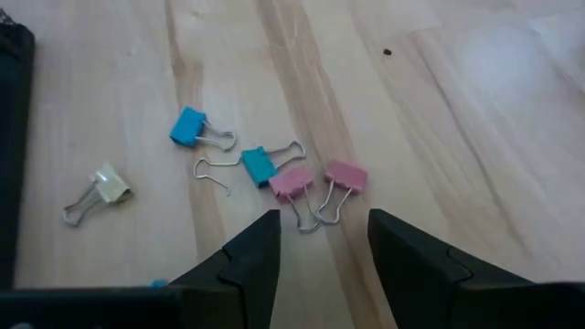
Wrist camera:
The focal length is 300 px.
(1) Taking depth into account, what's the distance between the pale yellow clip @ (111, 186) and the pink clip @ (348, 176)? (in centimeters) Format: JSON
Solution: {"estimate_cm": 9.5}
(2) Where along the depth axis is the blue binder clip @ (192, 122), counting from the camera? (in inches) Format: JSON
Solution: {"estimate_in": 5.0}
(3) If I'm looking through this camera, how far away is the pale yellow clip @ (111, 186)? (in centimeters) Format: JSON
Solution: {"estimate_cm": 11.6}
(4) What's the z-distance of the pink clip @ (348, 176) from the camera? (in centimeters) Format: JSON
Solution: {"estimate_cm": 12.1}
